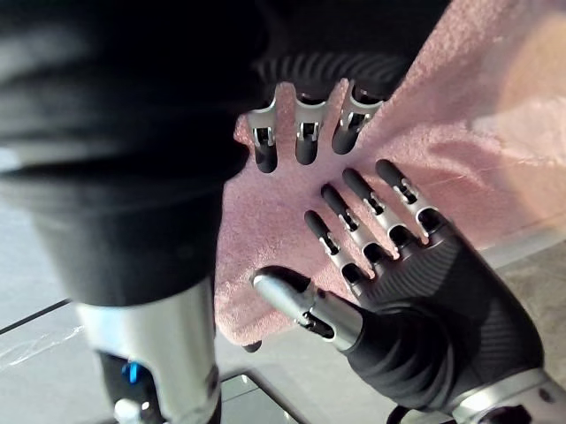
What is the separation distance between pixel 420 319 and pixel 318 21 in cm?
16.9

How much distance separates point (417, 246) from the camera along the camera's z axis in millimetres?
198

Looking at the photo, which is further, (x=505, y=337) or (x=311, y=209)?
(x=311, y=209)

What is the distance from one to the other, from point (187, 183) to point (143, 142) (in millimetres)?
14

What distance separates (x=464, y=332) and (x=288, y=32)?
0.601 ft

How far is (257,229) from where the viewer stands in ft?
0.888

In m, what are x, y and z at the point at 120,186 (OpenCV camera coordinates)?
(-0.036, -0.008, 0.062)

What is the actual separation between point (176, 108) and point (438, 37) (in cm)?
24.1

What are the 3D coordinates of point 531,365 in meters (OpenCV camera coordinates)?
(0.141, 0.079, 0.145)

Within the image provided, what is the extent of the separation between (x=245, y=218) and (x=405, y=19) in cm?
20.9

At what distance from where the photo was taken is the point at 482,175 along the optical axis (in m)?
0.281

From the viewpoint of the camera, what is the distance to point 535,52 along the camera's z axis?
0.229 m

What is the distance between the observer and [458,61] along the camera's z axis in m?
0.221

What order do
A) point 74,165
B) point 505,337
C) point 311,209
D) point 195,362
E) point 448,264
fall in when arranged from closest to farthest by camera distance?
point 74,165
point 195,362
point 505,337
point 448,264
point 311,209

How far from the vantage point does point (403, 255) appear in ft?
0.655

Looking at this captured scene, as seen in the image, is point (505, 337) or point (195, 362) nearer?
point (195, 362)

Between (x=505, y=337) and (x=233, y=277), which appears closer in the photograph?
(x=505, y=337)

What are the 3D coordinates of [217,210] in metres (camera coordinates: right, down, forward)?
(-0.019, -0.004, 0.085)

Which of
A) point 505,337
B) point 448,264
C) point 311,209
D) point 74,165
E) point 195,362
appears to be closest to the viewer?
point 74,165

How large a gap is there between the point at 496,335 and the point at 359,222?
0.116 metres

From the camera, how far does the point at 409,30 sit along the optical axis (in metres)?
0.078

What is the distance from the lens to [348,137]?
0.603ft

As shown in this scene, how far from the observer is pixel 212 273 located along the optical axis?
0.303 feet
